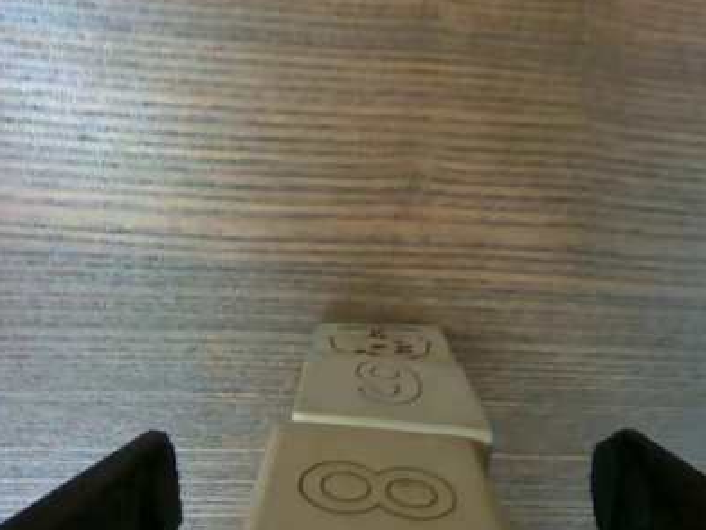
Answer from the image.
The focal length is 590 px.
### What's the distance between the gripper's fingertips and the narrow pale wooden-cube tower at (x=371, y=500) in cm? A rough figure will do.
About 3 centimeters

